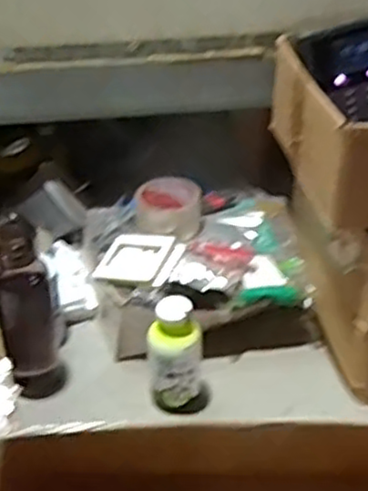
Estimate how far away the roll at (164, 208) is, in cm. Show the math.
Edges: (135, 207), (202, 207)
Real size ≈ 9.3 cm
Size in the image = 202 − 135 = 67 px
Focal length ≈ 710 px
Depth = focal length × real size ÷ size in the image = 710 × 9.3 ÷ 67 = 98.6 cm
